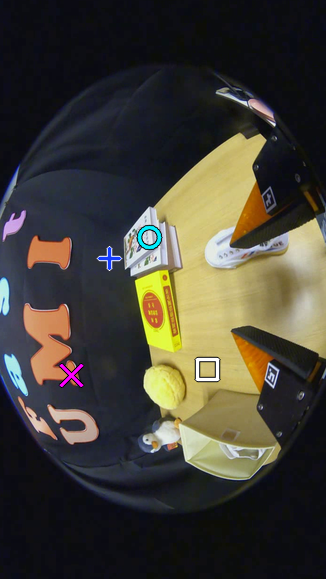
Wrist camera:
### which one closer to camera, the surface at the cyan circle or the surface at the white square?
surface at the white square

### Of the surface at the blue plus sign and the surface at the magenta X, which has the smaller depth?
surface at the magenta X

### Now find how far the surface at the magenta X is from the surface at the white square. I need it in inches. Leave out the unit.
24.9

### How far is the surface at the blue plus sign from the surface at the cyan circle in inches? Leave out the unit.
12.7

